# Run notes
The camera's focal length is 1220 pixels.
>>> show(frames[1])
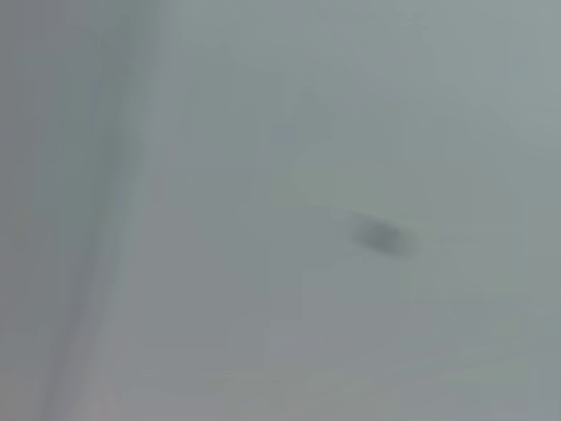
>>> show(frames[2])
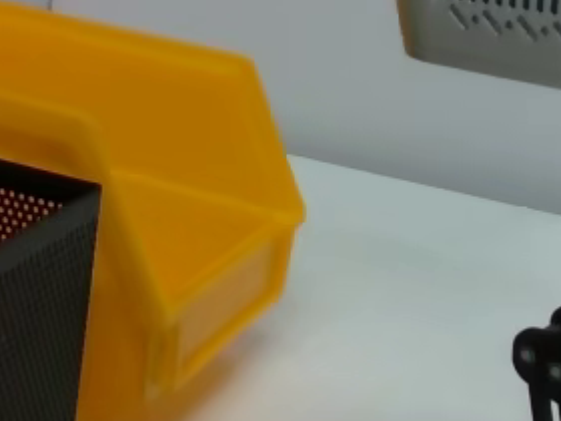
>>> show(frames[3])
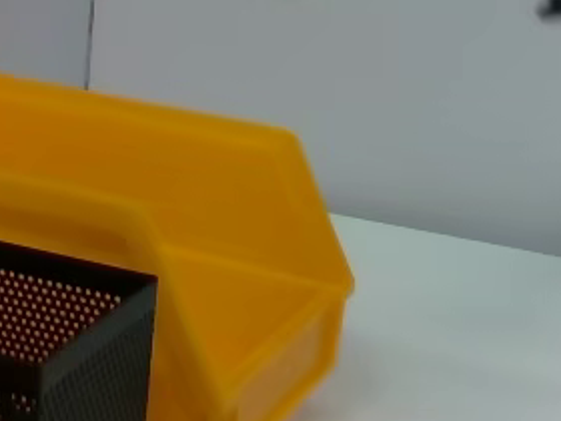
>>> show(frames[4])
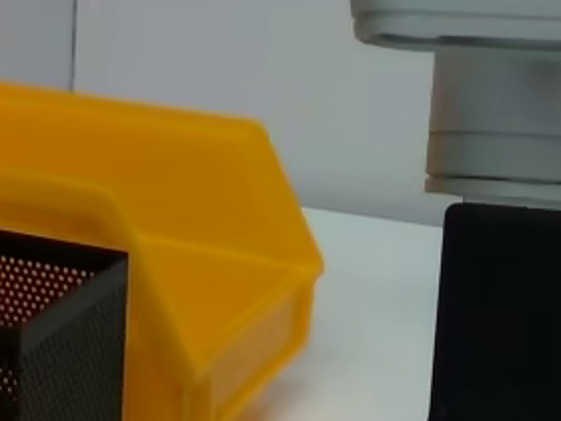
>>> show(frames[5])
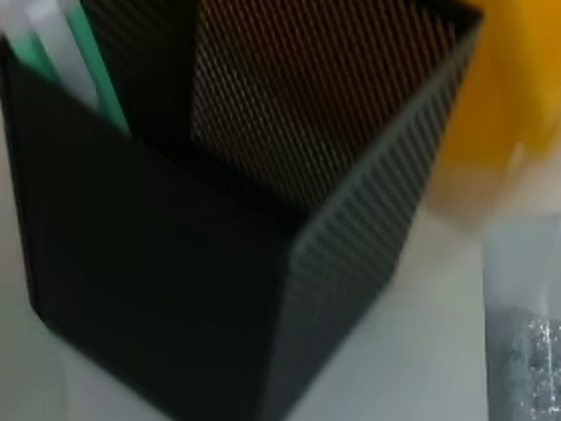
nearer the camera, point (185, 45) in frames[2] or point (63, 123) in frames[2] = point (63, 123) in frames[2]
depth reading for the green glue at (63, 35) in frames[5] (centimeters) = 22.9
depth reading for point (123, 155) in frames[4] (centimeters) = 55.6
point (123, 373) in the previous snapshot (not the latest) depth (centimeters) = 39.6
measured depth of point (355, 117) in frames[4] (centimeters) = 86.2
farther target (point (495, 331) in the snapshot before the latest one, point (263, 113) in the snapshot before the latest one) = point (263, 113) in the snapshot before the latest one
